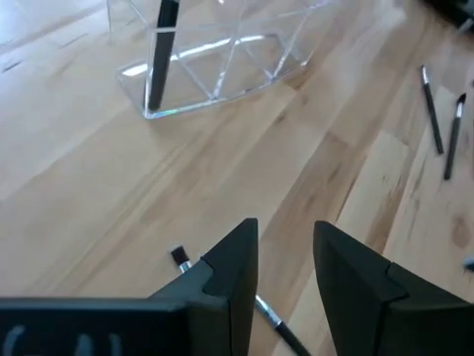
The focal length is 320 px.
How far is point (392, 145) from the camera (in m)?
0.316
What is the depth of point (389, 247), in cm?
25.4
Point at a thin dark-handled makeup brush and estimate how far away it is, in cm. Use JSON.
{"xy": [424, 69], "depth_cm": 40.5}
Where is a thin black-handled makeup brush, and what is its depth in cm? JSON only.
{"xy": [178, 253], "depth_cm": 19.6}
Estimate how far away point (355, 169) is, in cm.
28.3
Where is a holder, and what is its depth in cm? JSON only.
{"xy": [206, 49], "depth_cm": 29.4}
